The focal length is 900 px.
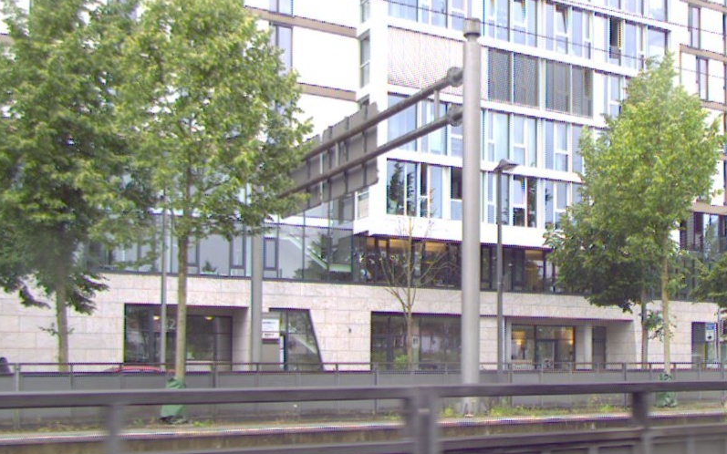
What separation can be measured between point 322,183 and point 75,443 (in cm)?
1255

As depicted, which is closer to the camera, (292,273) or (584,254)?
(584,254)

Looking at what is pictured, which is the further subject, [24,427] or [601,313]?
[601,313]

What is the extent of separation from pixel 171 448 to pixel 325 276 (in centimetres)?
3073

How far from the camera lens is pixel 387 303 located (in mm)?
42937

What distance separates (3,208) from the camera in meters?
23.4

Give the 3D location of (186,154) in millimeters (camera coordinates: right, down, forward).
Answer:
(-2488, -965, 13365)

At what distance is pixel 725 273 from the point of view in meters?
37.8

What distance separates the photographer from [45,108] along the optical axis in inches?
870

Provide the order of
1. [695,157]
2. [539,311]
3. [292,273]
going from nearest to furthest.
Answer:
[695,157], [292,273], [539,311]

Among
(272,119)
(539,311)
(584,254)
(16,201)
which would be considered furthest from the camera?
(539,311)

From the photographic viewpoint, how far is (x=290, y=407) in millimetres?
14970

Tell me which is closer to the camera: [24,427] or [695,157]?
[24,427]

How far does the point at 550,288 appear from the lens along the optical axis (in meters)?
47.0

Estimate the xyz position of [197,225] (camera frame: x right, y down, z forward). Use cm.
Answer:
(-240, 0, 1356)

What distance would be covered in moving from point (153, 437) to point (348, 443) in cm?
257

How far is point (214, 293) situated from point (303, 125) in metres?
26.2

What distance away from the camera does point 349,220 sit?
140 ft

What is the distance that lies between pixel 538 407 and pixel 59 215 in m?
14.8

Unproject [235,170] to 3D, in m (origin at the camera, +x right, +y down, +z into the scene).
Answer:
(-1.85, -0.77, 13.73)

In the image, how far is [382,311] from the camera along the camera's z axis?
44907 mm

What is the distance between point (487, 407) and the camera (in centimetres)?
1539

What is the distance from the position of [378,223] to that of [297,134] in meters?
26.0
